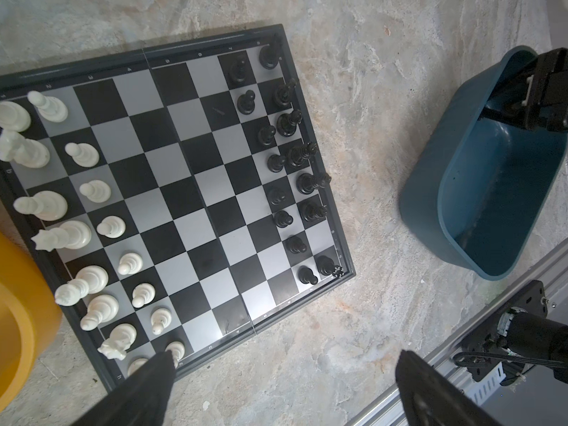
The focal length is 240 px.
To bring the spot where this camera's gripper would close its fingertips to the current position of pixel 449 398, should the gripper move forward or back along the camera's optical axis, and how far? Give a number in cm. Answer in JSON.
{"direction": "back", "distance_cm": 2.6}

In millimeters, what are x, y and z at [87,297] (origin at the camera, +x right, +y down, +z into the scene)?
(-154, 62, 184)

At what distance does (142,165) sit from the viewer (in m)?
0.20

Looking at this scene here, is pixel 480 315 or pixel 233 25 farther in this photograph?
pixel 480 315

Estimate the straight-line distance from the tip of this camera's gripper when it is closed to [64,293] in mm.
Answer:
145

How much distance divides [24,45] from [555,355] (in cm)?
65.8

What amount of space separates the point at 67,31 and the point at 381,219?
347mm

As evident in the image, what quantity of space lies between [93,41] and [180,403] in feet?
1.03

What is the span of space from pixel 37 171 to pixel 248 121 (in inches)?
6.35

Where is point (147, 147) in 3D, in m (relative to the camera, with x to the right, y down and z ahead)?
(-0.111, -0.049, 0.197)

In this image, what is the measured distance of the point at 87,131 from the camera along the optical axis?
0.18m

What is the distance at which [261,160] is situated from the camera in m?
0.23

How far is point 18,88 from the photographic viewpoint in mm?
171

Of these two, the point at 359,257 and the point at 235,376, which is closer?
the point at 235,376

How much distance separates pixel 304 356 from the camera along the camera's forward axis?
0.888ft

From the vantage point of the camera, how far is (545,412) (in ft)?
1.42

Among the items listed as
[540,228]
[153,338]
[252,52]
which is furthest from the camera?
[540,228]

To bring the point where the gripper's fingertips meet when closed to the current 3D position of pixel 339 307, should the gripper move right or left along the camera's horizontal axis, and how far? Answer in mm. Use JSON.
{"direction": "right", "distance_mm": 69}

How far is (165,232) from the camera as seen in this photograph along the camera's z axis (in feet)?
0.66

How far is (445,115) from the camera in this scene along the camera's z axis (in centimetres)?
32.3

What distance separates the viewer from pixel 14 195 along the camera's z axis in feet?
0.56

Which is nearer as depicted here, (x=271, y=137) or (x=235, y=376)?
(x=271, y=137)

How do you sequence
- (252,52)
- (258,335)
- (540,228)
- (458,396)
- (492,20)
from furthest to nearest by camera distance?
(540,228), (492,20), (258,335), (252,52), (458,396)

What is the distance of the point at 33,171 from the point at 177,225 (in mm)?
101

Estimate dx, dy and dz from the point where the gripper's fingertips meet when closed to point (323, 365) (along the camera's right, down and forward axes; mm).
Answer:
(49, 117, 188)

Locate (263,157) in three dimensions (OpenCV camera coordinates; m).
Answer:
(-0.020, -0.049, 0.230)

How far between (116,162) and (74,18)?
0.374 feet
